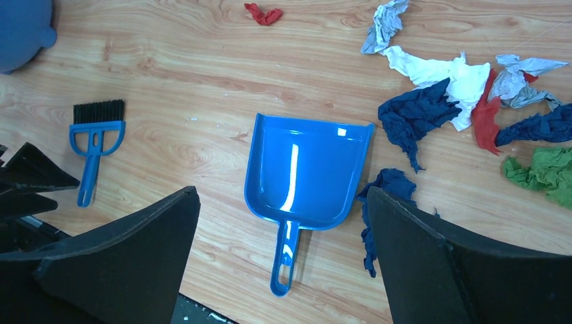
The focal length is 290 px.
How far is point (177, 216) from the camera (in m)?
0.117
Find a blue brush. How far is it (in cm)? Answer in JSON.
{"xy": [96, 135], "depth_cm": 43.2}
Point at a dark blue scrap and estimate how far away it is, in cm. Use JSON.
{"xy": [393, 181], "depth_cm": 27.1}
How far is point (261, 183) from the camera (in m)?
0.328
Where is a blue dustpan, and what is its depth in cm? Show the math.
Location: (307, 169)
Edges: (283, 296), (315, 120)
Apparent size = √((315 - 283)² + (296 - 120)²) = 179 px
Real size ≈ 18.7 cm
Distance from the camera = focal length · real size / apparent size = 290 · 18.7 / 179 = 30.3 cm
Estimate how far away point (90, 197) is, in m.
0.421
